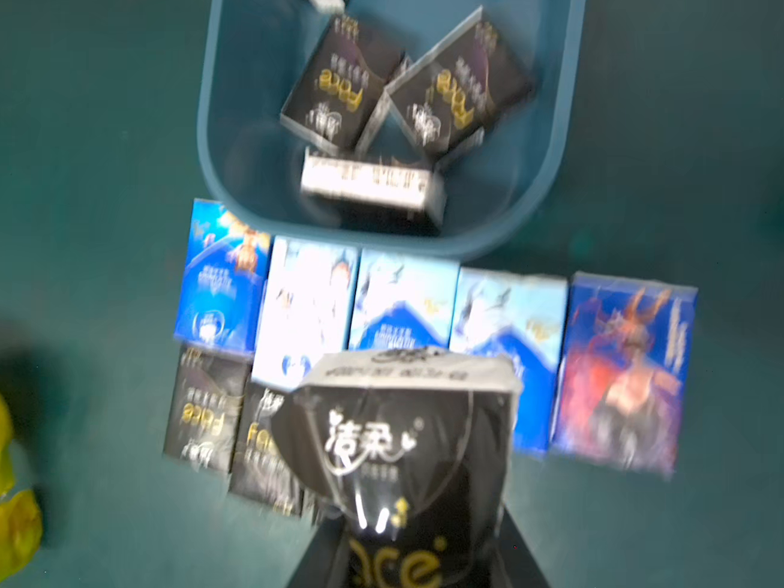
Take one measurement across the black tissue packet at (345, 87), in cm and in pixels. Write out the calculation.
True size ~ 4.5 cm
Opposite edges: (306, 66), (376, 104)
Apparent size = sqrt((376 - 306)**2 + (104 - 66)**2) = 80 px
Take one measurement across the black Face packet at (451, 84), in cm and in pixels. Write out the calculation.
True size ~ 4.9 cm
Opposite edges: (426, 54), (489, 129)
Apparent size = sqrt((489 - 426)**2 + (129 - 54)**2) = 98 px
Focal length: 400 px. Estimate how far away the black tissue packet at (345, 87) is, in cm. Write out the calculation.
Depth = focal length * true size / apparent size = 400 * 4.5 / 80 = 22.5 cm
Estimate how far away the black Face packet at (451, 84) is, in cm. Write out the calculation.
Depth = focal length * true size / apparent size = 400 * 4.9 / 98 = 20.0 cm
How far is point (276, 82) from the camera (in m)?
0.222
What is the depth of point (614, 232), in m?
0.208
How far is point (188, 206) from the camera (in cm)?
27.2
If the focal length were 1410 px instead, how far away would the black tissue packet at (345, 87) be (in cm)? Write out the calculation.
Depth = focal length * true size / apparent size = 1410 * 4.5 / 80 = 79.3 cm
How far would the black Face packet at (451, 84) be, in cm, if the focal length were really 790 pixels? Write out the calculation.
Depth = focal length * true size / apparent size = 790 * 4.9 / 98 = 39.5 cm
